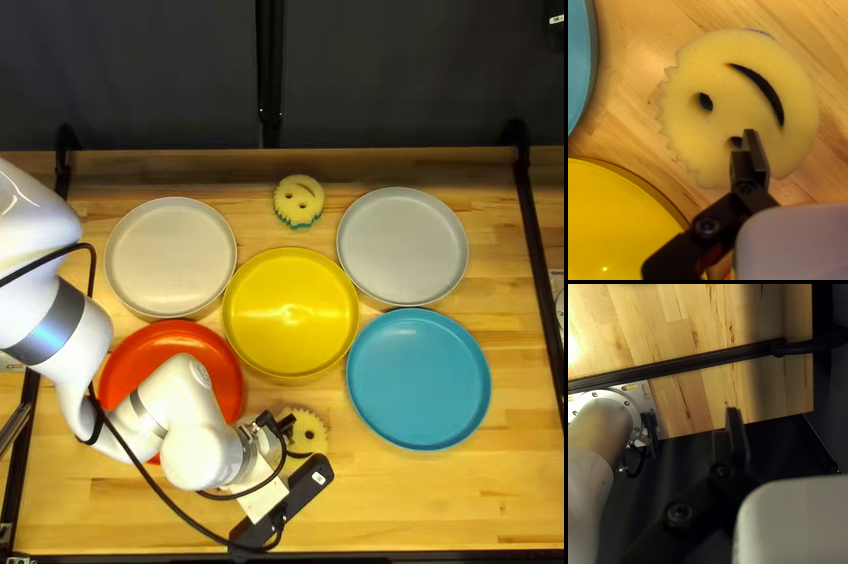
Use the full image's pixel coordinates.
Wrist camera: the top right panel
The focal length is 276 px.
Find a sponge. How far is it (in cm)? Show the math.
Position in the image: (738, 108)
Opposite edges: (660, 121), (815, 92)
Size in the image = √((815 − 660)² + (121 − 92)²) = 158 px
True size ≈ 10.1 cm
Depth = focal length × true size / size in the image = 276 × 10.1 / 158 = 17.6 cm
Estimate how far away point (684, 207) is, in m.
0.256
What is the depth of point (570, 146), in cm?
26.7
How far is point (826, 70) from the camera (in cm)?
17.7
